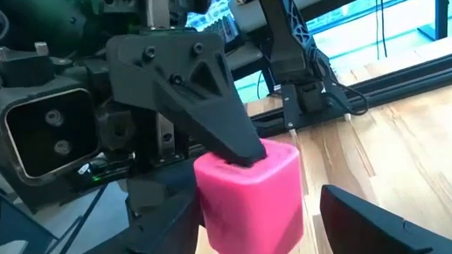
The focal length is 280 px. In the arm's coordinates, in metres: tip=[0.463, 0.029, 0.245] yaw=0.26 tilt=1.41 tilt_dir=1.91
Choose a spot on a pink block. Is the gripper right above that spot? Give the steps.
Pink block: pixel (249, 195)
Spot straight below the gripper: (267, 197)
Gap right in the picture ≈ -0.001 m
Gap up in the picture ≈ -0.013 m
Picture right, in the arm's axes = (cos(yaw), sin(yaw)) = (cos(0.26), sin(0.26)) = (0.966, 0.257)
Picture up, in the arm's axes = (-sin(yaw), cos(yaw)) = (-0.257, 0.966)
Move = gap right * picture right + gap up * picture up = -0.001 * (0.966, 0.257) + (-0.013) * (-0.257, 0.966) = (0.002, -0.013) m
New position = tip + move = (0.463, 0.029) + (0.002, -0.013) = (0.465, 0.016) m
Distance to move = sqrt(0.002^2 + (-0.013)^2) = 0.013 m
Lined up (within 0.02 m)? 0.013 < 0.02, so yes
